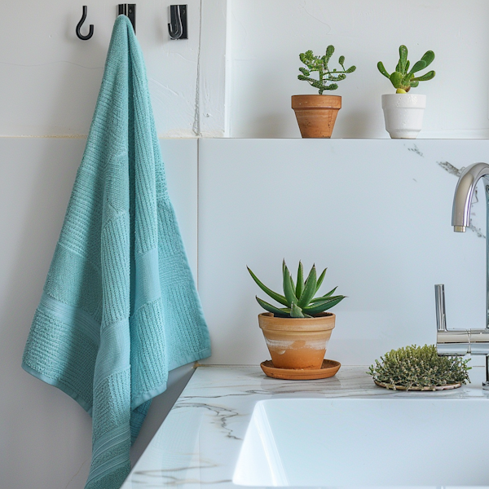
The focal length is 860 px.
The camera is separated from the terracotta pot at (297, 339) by 1.20 m.
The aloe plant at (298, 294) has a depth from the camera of 1.24 m.
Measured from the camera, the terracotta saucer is 1.21 m away.
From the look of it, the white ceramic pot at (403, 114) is 1.29 m from the camera.
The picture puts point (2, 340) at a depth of 1.33 m.
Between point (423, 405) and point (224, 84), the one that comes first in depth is point (423, 405).
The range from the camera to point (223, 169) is 1.31 m.
